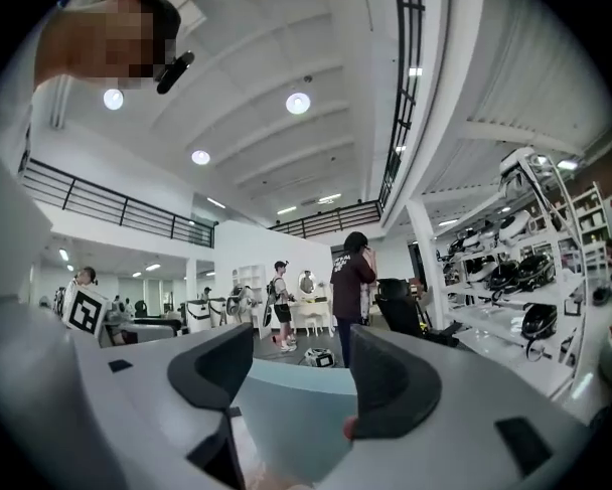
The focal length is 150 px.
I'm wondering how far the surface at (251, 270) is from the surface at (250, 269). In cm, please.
Best guess: 4.4cm.
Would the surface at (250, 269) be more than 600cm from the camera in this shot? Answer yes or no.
no
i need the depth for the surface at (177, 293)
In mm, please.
7168mm.
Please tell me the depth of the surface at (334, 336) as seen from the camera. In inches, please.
About 111.6in.
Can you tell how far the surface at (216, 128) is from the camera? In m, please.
3.756m from the camera.
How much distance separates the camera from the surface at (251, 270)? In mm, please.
Close to 3990mm.
